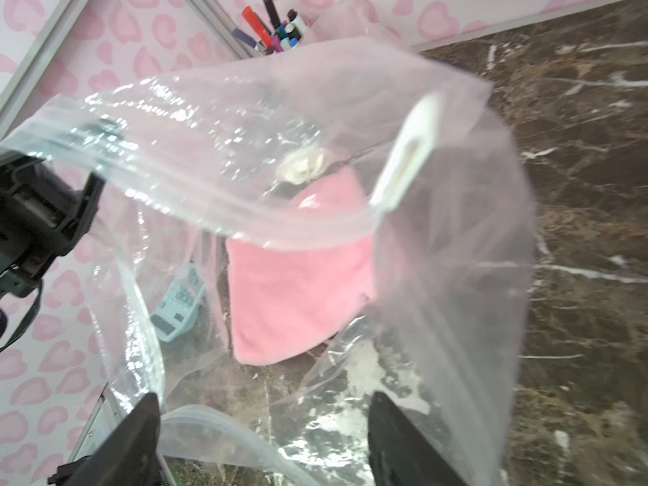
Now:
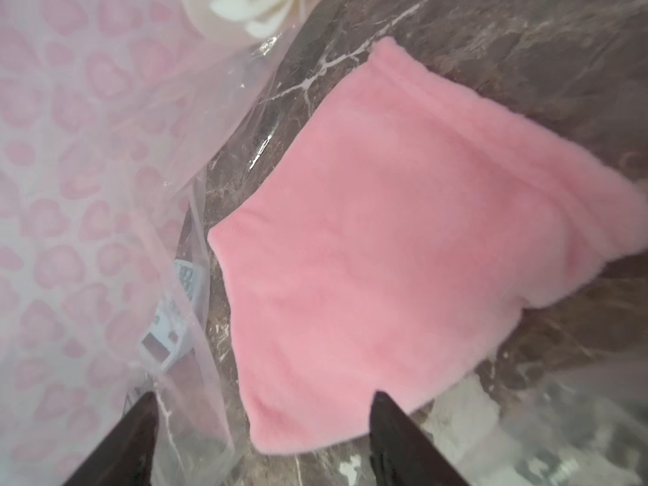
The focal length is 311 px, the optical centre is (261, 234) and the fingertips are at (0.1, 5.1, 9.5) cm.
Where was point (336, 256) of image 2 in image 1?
[298, 267]
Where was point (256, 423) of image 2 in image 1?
[238, 345]
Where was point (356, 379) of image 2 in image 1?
[295, 326]
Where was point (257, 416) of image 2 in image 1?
[239, 342]
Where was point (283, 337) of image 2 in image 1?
[262, 303]
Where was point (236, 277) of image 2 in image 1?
[240, 270]
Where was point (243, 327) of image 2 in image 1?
[240, 297]
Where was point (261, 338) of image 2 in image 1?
[250, 303]
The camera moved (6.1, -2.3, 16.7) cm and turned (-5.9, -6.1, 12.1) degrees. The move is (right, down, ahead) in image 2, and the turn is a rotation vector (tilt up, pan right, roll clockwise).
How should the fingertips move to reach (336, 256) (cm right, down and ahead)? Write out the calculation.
Same point in image 1: (298, 267)
Lens distortion: small, but non-square pixels can throw off triangulation
Estimated depth: about 21.9 cm
Right of the camera = (x - centre x) * depth / focal length = (336 - 261) * 21.9 / 311 = 5.3 cm
Down from the camera = (y - centre y) * depth / focal length = (256 - 234) * 21.9 / 311 = 1.5 cm
Offset = (right, down, depth) - fingertips = (5.3, 1.5, 21.9) - (0.1, 5.1, 9.5) = (5.2, -3.6, 12.4) cm
Would closing now pinch that exact spot? no
